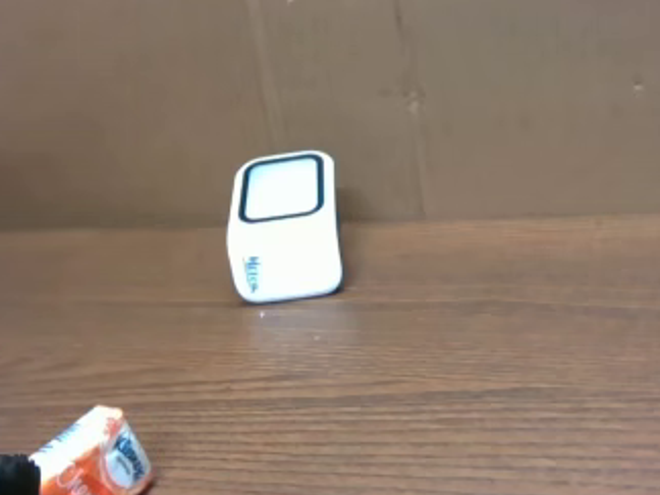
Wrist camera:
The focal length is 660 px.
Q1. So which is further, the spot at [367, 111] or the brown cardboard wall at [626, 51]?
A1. The spot at [367, 111]

